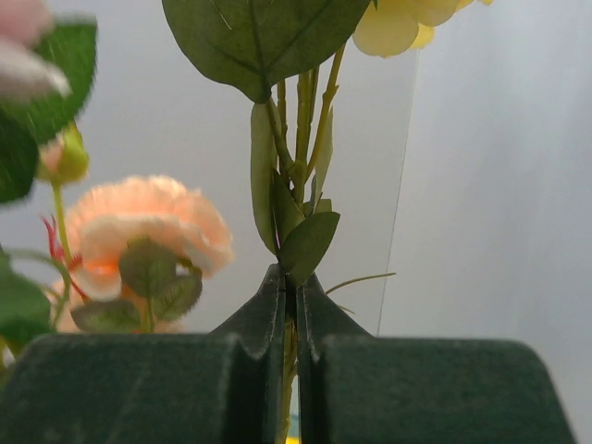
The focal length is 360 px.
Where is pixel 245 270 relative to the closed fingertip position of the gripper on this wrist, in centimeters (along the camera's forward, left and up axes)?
(37.5, 7.2, -4.5)

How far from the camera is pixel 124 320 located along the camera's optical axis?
152mm

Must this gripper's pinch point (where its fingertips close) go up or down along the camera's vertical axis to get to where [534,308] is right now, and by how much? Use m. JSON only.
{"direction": "down", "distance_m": 0.056}

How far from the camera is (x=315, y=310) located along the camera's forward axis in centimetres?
9.5

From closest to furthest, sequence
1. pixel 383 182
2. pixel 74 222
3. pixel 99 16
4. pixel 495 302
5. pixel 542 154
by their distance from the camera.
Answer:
pixel 74 222, pixel 542 154, pixel 495 302, pixel 99 16, pixel 383 182

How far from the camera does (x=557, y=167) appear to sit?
1.014ft

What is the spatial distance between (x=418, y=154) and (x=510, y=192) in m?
0.168

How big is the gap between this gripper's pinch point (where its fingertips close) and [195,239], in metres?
0.045

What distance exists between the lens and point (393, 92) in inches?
20.03

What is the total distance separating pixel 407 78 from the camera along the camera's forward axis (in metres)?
0.507

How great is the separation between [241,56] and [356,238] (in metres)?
0.463

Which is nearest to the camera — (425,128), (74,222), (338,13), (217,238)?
(338,13)

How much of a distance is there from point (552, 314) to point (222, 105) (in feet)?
1.385

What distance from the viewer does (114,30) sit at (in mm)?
420

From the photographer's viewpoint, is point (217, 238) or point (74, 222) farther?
point (217, 238)

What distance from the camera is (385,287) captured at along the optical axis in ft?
1.913

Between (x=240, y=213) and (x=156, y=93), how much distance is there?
0.183 metres

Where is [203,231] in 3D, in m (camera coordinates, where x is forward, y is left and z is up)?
(0.161, 0.041, -0.002)

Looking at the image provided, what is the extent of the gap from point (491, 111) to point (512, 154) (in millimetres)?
58

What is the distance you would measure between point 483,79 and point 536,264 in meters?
0.205

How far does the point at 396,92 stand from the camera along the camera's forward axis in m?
0.509

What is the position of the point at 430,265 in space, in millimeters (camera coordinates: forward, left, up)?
(475, -176, -52)

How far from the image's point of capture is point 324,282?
1.831 ft

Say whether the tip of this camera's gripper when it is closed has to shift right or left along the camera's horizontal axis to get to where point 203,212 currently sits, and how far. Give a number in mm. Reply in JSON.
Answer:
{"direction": "left", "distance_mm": 41}

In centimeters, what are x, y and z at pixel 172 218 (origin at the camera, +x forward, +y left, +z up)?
(15.1, 5.1, 0.3)

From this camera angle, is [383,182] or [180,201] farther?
[383,182]

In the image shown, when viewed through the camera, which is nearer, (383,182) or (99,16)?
(99,16)
